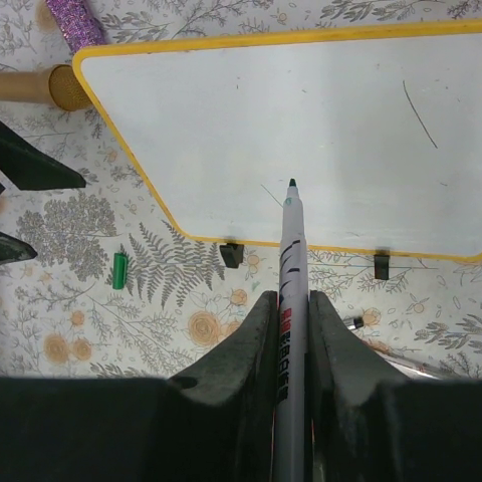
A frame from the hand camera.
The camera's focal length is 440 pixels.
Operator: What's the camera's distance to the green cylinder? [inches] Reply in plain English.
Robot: Depth: 20 inches.
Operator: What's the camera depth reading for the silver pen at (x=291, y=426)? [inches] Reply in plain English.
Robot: The depth is 4 inches.
